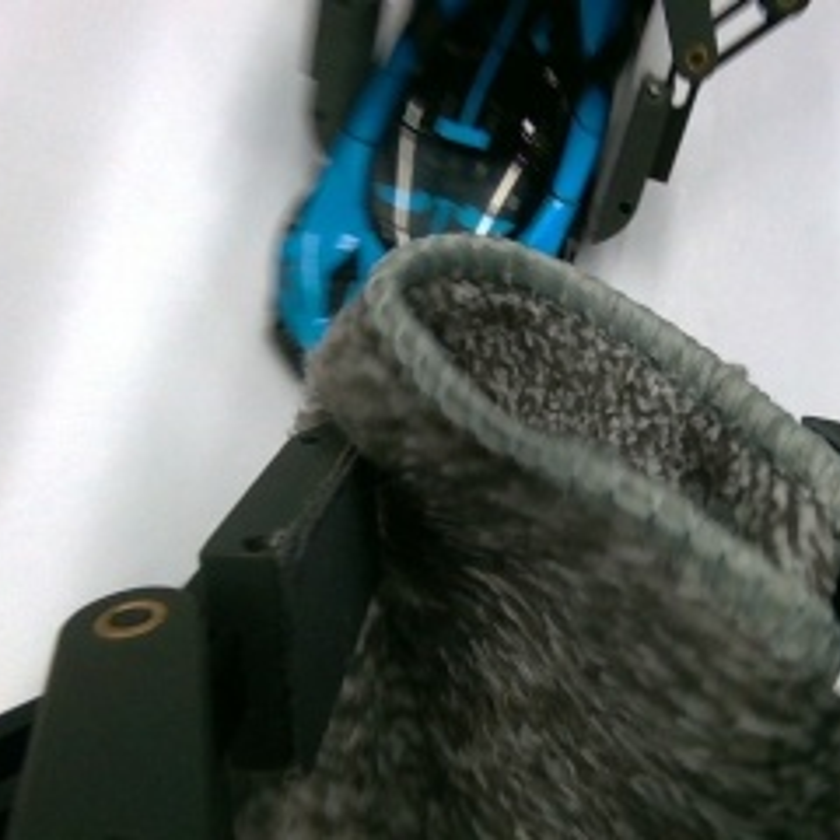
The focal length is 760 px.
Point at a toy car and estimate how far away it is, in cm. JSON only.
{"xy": [463, 152], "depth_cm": 18.9}
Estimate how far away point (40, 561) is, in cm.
16.8
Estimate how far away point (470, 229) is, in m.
0.185
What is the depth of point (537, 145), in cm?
19.0
